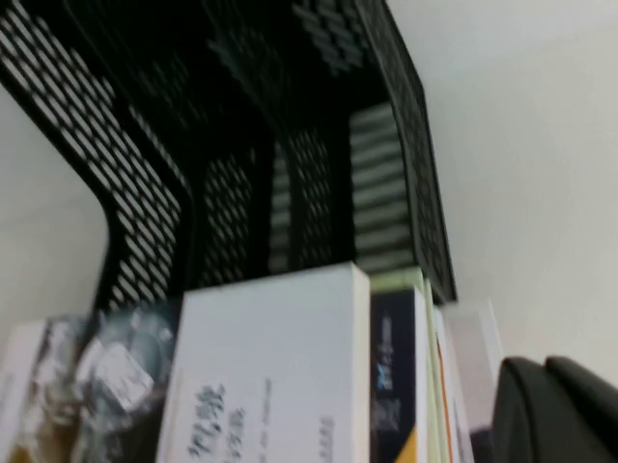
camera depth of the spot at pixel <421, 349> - 10.9 inches.
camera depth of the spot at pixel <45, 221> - 26.7 inches.
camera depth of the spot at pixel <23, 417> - 13.2 inches.
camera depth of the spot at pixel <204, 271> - 17.6 inches.
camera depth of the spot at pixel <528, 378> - 4.1 inches.
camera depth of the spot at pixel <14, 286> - 25.2 inches.
